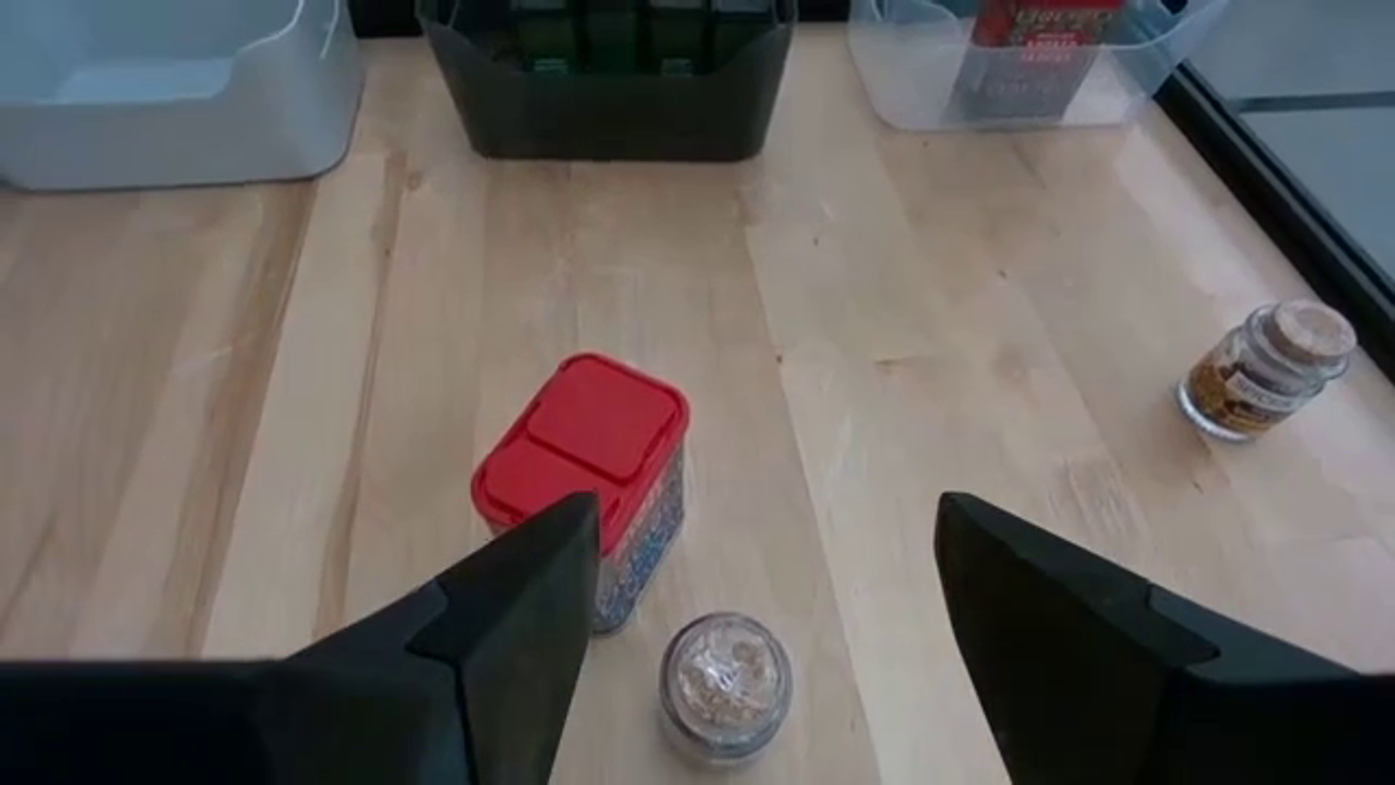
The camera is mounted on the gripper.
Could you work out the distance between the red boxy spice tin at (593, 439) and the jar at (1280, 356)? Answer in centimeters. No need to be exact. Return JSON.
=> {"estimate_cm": 28}
